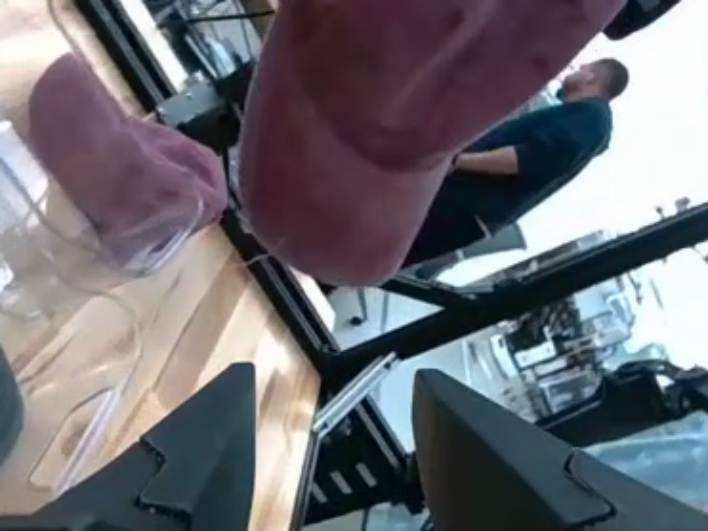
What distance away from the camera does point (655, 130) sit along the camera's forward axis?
4522 millimetres

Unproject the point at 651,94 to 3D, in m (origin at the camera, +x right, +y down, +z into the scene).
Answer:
(2.038, -1.173, 4.512)

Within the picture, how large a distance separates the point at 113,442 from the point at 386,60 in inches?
13.69

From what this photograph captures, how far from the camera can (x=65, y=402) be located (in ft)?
1.400

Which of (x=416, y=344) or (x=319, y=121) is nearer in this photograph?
(x=319, y=121)

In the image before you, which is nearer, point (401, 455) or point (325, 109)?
point (325, 109)

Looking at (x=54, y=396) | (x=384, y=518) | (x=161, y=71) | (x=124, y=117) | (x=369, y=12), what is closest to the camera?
(x=369, y=12)

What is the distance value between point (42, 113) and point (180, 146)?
5.56 inches

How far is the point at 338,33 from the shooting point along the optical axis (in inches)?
11.15

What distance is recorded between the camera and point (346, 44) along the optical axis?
28.6cm

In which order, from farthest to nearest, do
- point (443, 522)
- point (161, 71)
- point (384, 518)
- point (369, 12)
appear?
1. point (384, 518)
2. point (161, 71)
3. point (369, 12)
4. point (443, 522)

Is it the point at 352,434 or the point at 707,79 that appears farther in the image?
the point at 707,79

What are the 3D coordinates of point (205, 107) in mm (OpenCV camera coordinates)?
(-206, -216, 843)

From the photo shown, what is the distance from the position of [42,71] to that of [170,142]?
139mm

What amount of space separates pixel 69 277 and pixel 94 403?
0.106 meters

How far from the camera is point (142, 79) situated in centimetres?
80.2

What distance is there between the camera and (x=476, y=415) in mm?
85

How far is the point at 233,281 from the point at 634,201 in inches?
170.99

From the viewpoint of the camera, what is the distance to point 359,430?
1021 millimetres

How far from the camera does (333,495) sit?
105.2 centimetres

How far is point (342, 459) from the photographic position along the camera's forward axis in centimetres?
103.5

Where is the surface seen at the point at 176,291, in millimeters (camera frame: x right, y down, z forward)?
(-200, 29, 679)
